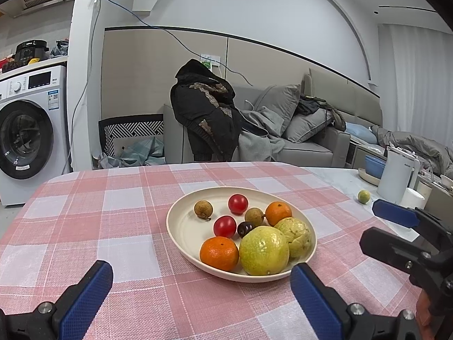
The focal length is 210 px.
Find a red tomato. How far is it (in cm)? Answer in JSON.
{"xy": [224, 226], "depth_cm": 25.7}
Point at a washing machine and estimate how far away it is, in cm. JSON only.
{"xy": [36, 137], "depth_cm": 100.3}
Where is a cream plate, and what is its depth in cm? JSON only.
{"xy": [188, 231], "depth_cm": 27.7}
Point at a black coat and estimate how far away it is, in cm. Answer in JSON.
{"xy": [201, 98], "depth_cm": 95.3}
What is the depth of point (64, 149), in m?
1.028
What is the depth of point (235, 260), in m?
0.206
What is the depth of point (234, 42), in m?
1.480
